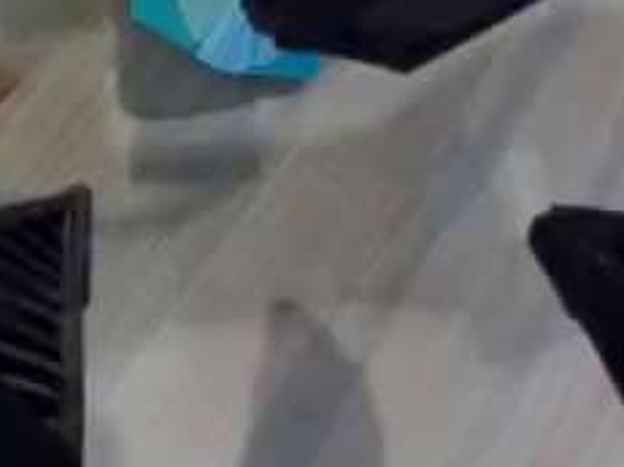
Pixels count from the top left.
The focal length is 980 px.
Q1. If I'm looking through this camera, how far away is point (x=517, y=120), in mm? Answer in a sentence.
A1. The scene depth at point (x=517, y=120) is 422 millimeters.

Q2. If I'm looking through this camera, how far away is point (x=276, y=430), in mm? Answer in a sentence.
A2. The scene depth at point (x=276, y=430) is 340 millimeters.

Q3. If I'm looking through this camera, how far away is point (x=598, y=403), in mm? Answer in a sentence.
A3. The scene depth at point (x=598, y=403) is 398 millimeters.

Q4. If I'm looking through this camera, how far away is point (x=212, y=260), in mm? Answer in a sentence.
A4. The scene depth at point (x=212, y=260) is 347 millimeters.

Q5. If I'm looking through this camera, how far away is point (x=366, y=417), in mm? Answer in a sentence.
A5. The scene depth at point (x=366, y=417) is 356 millimeters.

Q6. If I'm looking through this camera, how far away is point (x=371, y=327), in mm? Answer in a sentence.
A6. The scene depth at point (x=371, y=327) is 367 millimeters.

Q7. What distance is point (x=133, y=230) from the camera at, in mm? Answer in a sentence.
A7. From the lens, point (x=133, y=230) is about 337 millimeters away.

